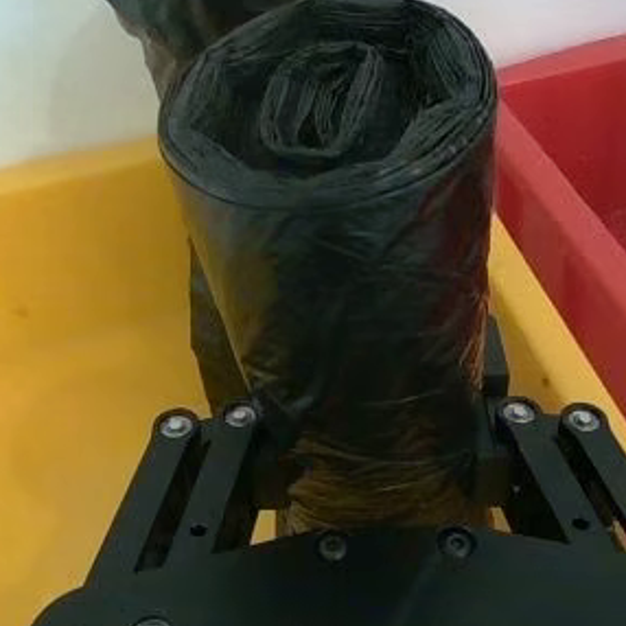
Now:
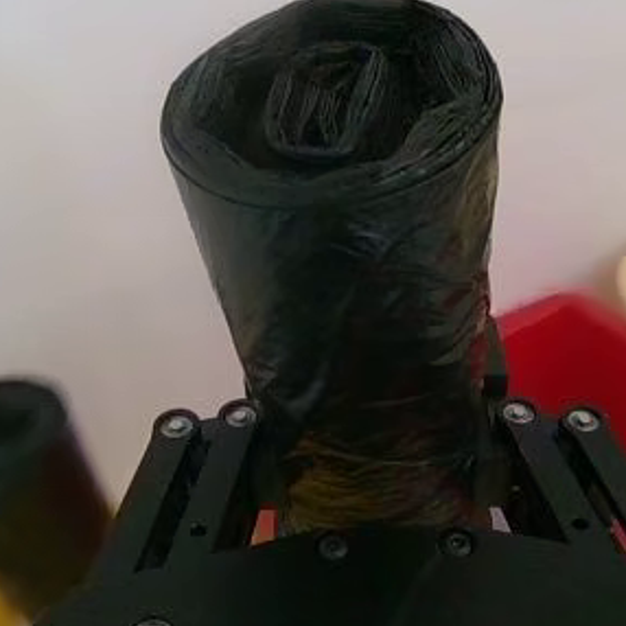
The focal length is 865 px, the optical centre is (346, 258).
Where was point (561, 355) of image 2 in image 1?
out of view
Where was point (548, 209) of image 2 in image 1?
out of view
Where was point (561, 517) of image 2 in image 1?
on the gripper
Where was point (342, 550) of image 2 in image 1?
on the gripper
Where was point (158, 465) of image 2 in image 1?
on the gripper
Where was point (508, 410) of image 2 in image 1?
on the gripper
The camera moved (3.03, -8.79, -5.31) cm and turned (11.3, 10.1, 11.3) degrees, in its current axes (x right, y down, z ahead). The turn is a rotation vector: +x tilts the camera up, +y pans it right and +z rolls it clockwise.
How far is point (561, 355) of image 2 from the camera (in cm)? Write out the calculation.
Same point in image 1: out of view, so can't triangulate
Depth by eye ≈ 40.3 cm
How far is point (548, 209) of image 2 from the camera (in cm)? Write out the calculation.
Same point in image 1: out of view, so can't triangulate
Depth by eye ≈ 39.3 cm
